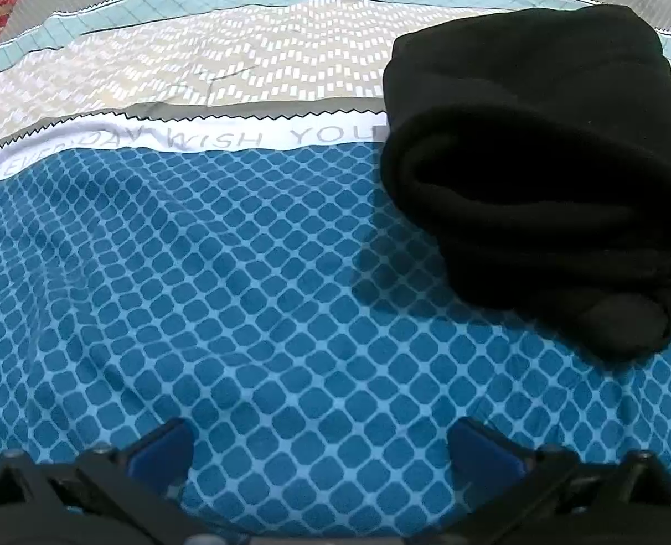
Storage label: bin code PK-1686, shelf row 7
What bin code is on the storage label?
The bin code on the storage label is PK-1686.
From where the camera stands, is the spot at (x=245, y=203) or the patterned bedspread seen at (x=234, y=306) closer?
Pretty sure it's the patterned bedspread seen at (x=234, y=306).
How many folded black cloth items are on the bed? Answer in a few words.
One folded item
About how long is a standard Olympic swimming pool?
A standard Olympic swimming pool is 50 metres long.
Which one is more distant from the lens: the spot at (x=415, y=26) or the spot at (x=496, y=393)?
My answer is the spot at (x=415, y=26).
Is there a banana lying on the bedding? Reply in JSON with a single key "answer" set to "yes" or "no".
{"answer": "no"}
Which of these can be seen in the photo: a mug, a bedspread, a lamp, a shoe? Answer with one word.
Bedspread
